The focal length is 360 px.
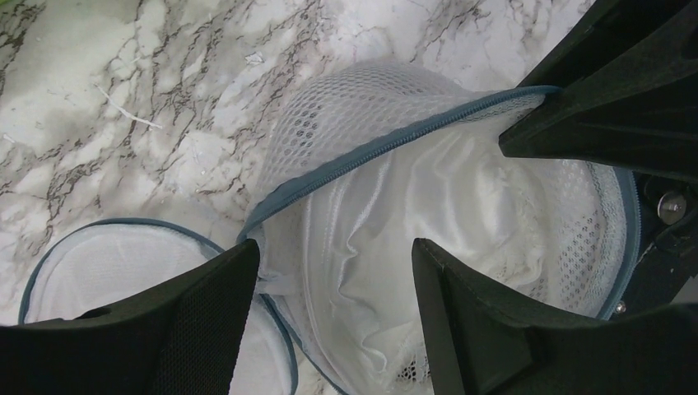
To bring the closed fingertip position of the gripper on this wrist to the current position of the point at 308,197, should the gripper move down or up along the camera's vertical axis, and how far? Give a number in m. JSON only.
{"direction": "up", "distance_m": 0.020}

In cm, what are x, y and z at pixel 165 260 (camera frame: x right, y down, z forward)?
(-12.0, 3.8, 22.8)

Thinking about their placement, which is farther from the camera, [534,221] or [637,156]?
[534,221]

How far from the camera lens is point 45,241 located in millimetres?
212

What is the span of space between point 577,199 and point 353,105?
0.106 meters

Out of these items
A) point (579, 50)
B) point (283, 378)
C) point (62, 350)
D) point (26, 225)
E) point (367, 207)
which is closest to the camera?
point (62, 350)

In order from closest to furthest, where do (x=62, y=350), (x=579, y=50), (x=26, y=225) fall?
(x=62, y=350) → (x=579, y=50) → (x=26, y=225)

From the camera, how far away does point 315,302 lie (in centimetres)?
14.9

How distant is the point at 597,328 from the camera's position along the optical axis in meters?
0.041

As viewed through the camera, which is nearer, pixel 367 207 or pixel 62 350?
pixel 62 350

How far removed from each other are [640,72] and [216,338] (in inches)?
5.20

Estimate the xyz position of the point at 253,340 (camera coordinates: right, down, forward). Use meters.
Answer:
(-0.068, 0.095, 0.244)

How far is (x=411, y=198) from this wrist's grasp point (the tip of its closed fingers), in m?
0.045

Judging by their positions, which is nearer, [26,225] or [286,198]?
[286,198]

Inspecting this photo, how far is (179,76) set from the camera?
0.715ft

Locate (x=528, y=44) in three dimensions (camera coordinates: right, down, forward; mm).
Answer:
(133, -119, 267)

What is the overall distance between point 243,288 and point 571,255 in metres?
0.141

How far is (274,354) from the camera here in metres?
0.249

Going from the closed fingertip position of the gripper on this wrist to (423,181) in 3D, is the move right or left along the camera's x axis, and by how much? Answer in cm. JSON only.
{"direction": "right", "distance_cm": 4.0}

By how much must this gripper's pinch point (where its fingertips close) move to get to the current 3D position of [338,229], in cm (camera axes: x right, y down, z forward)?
(0.1, -0.7, 0.3)

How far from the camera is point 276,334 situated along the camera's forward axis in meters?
0.244

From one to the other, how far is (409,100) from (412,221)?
0.063 m

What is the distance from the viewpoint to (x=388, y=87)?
139 millimetres

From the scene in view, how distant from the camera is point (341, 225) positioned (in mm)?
152

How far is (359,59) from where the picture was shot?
0.789ft

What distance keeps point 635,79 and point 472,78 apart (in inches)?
7.10

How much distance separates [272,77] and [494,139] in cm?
14.6
